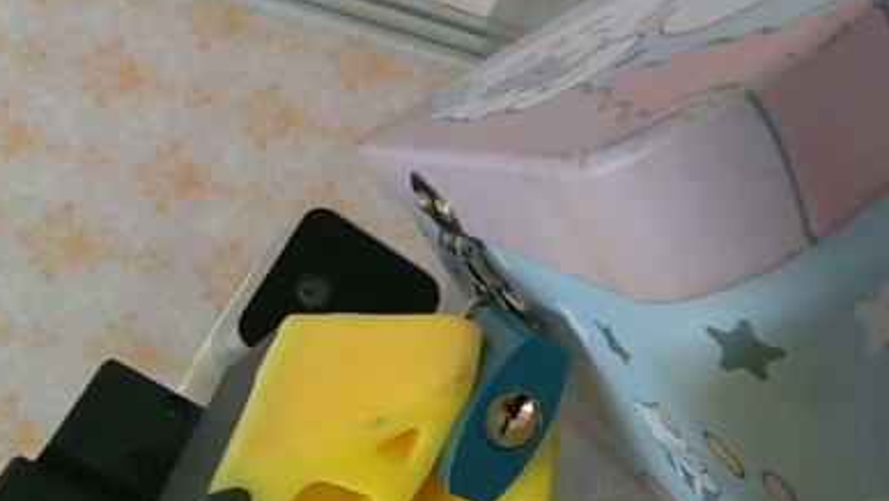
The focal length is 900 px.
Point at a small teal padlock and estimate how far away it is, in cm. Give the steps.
Position in the image: (497, 437)
Endpoints: (469, 400), (552, 420)
Span in pixels = sqrt((552 - 469)^2 + (420 - 400)^2) = 85 px
Physical span: about 1.2 cm
Depth = focal length * physical span / span in pixels = 900 * 1.2 / 85 = 12.7 cm
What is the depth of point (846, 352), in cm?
8.5
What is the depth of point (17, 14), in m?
0.689
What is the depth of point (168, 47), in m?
0.729
